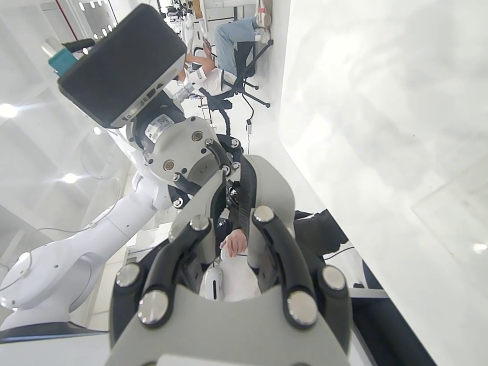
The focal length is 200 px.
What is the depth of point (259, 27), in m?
1.985
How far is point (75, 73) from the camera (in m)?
0.094
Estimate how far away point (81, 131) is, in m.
5.229
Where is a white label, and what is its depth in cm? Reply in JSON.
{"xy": [160, 123], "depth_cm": 18.6}
